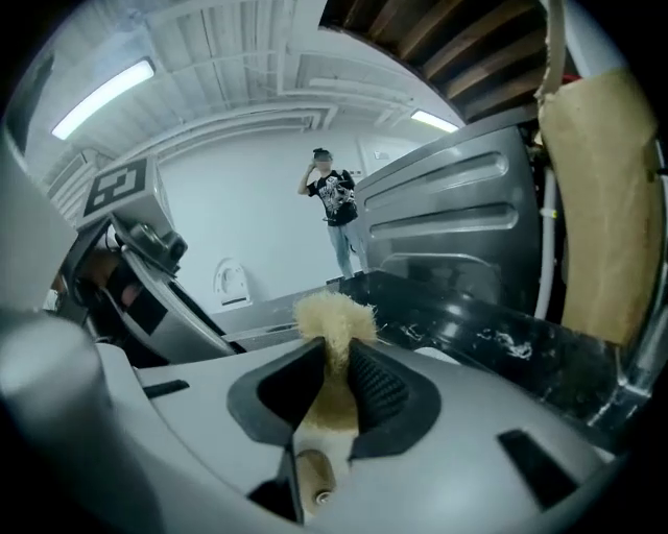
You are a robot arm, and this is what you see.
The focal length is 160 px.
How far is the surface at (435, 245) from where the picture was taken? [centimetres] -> 33.6 centimetres, roughly.
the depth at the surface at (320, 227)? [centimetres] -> 197.7 centimetres from the camera.
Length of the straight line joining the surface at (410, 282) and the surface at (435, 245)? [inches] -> Approximately 4.6 inches.
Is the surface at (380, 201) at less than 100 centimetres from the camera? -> yes
